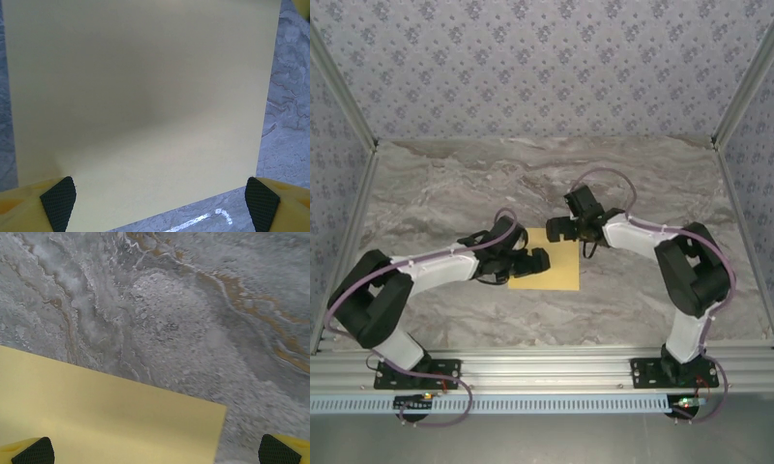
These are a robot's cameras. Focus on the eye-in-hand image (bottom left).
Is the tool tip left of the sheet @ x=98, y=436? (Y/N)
N
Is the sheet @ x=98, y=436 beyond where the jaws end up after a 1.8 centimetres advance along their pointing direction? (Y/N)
Y
